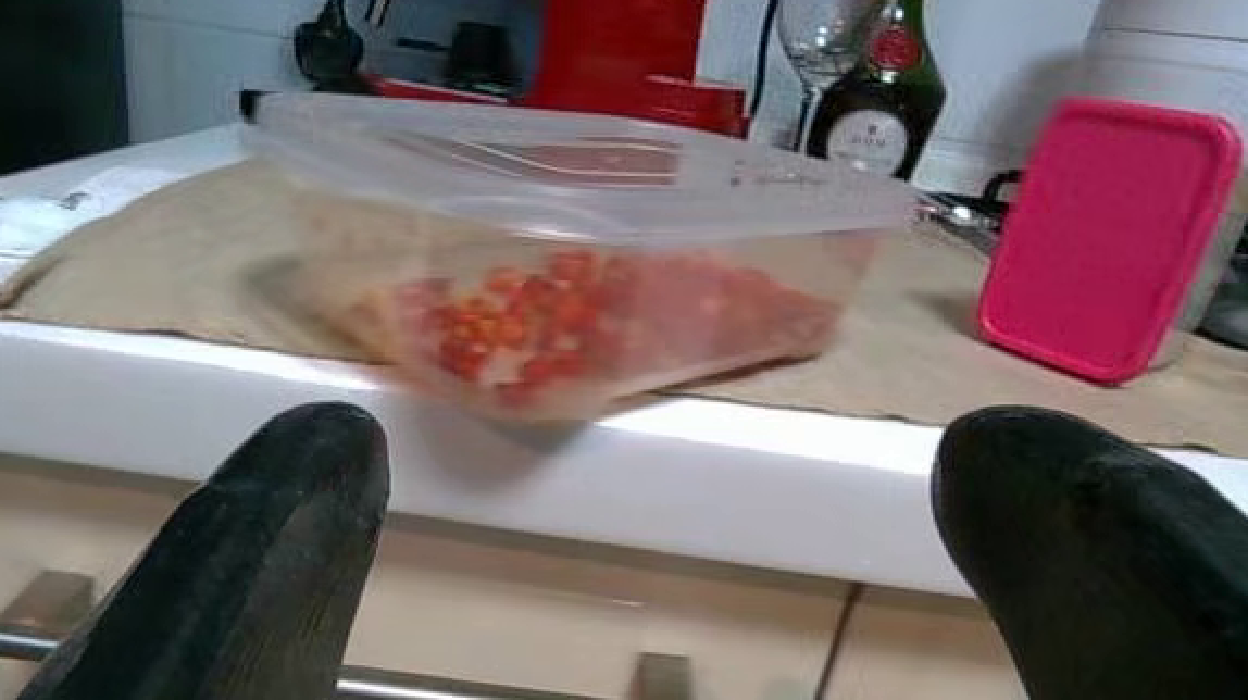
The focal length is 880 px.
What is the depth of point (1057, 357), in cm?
32.7
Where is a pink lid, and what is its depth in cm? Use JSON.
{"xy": [1125, 192], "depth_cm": 31.0}
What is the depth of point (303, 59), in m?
0.623
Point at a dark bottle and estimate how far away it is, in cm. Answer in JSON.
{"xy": [875, 120], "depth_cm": 65.0}
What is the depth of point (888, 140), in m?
0.656
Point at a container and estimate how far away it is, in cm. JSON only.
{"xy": [551, 266], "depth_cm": 18.8}
